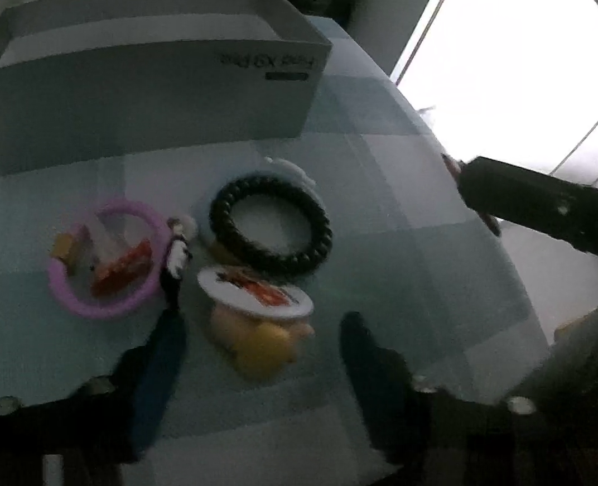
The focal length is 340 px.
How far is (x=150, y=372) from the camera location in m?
0.08

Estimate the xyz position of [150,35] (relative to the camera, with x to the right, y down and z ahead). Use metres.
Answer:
(-0.094, -0.137, 0.182)

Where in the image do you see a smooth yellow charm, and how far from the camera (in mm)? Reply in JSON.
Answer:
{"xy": [261, 343], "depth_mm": 101}

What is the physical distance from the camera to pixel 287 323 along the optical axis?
108 mm

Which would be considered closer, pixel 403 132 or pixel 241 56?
pixel 241 56

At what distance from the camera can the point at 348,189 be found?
0.18 m

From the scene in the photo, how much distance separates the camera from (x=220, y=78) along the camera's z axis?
140mm

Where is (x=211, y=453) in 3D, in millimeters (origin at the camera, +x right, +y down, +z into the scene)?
(-28, 72, 98)

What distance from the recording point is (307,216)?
0.492ft

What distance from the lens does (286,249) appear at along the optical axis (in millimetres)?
151

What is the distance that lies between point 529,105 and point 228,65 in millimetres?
666

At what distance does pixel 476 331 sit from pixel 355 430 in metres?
0.08

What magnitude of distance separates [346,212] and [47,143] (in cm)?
15.2

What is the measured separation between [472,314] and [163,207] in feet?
0.53

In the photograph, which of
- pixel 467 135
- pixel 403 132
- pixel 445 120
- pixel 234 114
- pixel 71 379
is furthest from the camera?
pixel 467 135

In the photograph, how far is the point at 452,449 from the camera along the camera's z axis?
0.06m

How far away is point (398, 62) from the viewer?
405 millimetres
